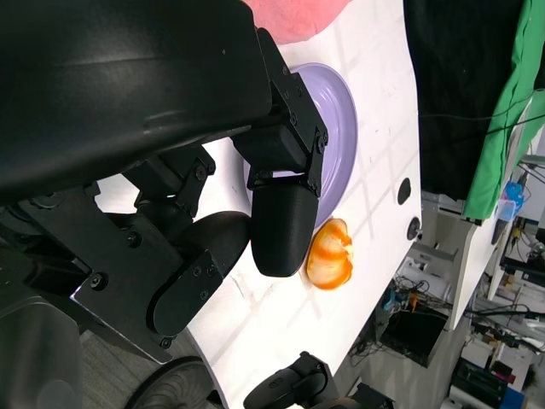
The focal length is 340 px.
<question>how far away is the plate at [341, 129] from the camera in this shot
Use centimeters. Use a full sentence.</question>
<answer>From where the picture was taken, the plate at [341, 129] is about 45 centimetres away.</answer>
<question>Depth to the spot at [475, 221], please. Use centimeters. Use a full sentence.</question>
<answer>The spot at [475, 221] has a depth from the camera of 106 centimetres.</answer>
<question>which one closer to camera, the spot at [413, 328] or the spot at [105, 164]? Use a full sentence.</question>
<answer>Comparing the spot at [413, 328] and the spot at [105, 164], the smaller distance from the camera belongs to the spot at [105, 164].</answer>
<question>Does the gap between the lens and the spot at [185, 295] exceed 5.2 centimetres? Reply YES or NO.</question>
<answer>YES</answer>
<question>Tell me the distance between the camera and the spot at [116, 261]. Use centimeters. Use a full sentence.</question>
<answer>The estimated depth of the spot at [116, 261] from the camera is 8 centimetres.</answer>
